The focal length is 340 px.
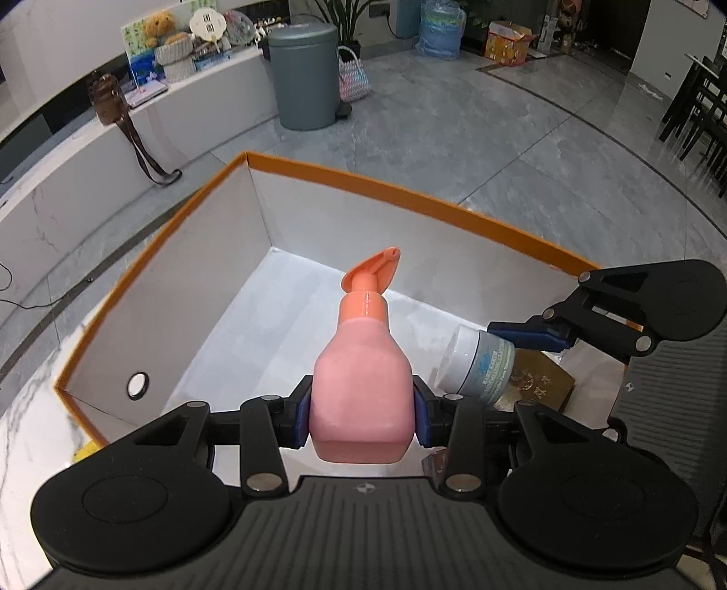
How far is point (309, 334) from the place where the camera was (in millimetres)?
269

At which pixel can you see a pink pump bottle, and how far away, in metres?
(361, 386), 0.119 metres

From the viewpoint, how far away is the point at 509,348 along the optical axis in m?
0.162

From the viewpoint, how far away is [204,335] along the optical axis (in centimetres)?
25.9

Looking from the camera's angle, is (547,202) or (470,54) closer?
(547,202)

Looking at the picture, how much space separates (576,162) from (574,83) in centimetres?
134.0

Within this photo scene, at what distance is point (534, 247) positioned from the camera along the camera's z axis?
0.184 m

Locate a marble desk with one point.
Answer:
(32, 409)

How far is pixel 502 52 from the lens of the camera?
1647 millimetres

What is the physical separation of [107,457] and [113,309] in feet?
0.465

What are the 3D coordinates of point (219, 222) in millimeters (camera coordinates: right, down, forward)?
(-108, -60, 228)

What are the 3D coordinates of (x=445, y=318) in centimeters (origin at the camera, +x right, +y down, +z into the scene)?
(6.6, 1.2, 27.8)

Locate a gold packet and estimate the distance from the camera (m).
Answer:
[541, 381], 0.202 m

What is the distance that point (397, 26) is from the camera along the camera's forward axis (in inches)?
60.41

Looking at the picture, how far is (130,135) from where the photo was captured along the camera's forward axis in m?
0.797

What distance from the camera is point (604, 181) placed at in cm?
105.2

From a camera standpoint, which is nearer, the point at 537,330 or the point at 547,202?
the point at 537,330

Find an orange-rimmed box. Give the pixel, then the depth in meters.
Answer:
(409, 200), 0.201 meters

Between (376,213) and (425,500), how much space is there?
194mm

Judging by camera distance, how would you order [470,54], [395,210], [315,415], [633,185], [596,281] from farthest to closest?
1. [470,54]
2. [633,185]
3. [395,210]
4. [596,281]
5. [315,415]

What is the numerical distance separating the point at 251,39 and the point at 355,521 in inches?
59.65
